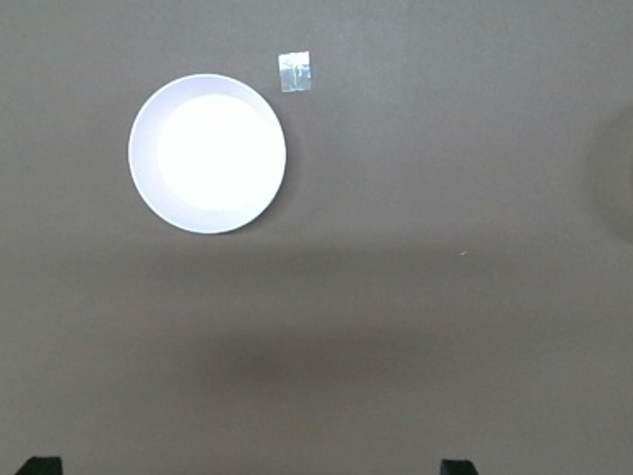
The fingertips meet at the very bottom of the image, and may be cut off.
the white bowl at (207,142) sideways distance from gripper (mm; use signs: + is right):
-61
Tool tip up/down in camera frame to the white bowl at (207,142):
up
